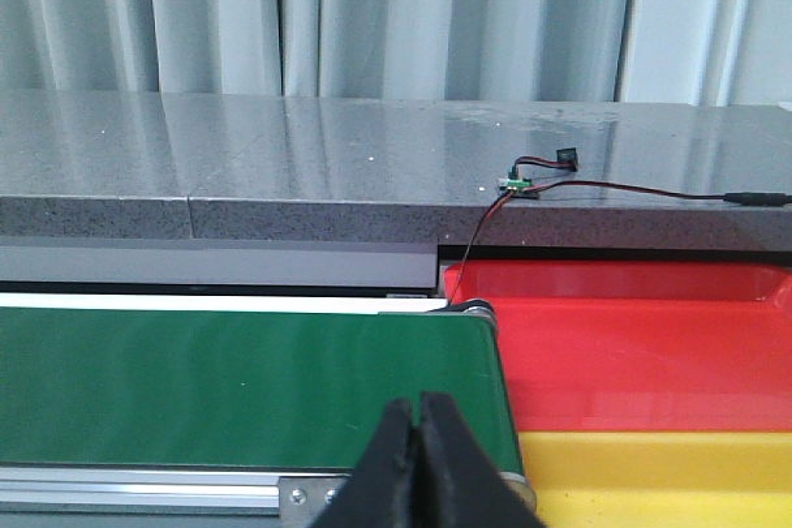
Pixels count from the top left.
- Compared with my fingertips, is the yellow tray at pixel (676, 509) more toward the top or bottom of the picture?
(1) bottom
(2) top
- (1)
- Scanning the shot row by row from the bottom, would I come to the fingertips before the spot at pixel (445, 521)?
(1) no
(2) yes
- (1)
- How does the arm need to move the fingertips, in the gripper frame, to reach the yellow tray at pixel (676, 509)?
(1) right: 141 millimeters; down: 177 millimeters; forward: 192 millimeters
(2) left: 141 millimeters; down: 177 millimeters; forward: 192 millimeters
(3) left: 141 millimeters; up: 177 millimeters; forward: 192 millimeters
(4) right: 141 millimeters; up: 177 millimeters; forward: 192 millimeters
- (1)
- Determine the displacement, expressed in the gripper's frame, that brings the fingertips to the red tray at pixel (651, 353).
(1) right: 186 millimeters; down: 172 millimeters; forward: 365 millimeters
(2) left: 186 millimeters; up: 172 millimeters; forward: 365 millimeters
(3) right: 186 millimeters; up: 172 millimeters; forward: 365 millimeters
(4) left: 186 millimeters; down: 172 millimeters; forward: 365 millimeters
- (1)
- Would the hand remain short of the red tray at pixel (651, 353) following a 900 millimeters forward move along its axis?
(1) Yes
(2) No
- (2)
